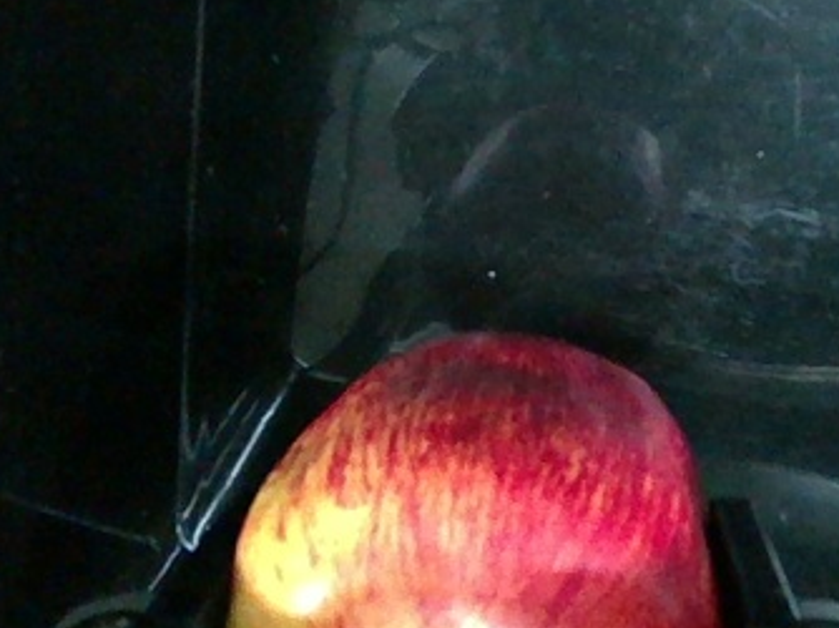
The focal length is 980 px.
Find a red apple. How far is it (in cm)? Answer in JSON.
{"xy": [470, 556], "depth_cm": 11.2}
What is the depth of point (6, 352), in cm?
14.7
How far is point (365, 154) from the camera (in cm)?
19.2
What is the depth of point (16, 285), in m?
0.146
